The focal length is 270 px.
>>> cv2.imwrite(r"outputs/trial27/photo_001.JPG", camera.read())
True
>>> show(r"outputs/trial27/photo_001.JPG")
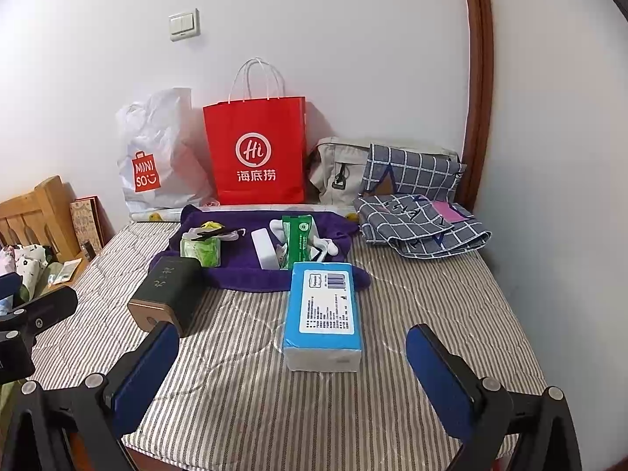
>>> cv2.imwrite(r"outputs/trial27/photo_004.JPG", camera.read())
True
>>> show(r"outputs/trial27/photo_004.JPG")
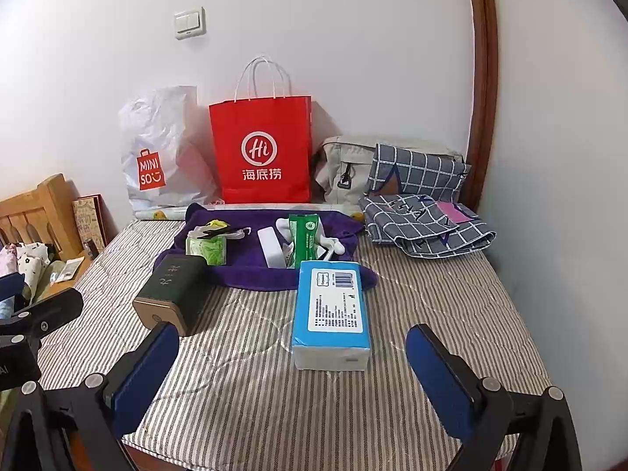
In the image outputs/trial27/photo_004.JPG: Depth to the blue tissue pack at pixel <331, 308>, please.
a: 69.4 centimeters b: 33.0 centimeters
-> b
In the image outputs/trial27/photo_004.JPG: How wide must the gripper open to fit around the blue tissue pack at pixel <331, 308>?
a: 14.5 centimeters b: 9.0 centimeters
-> b
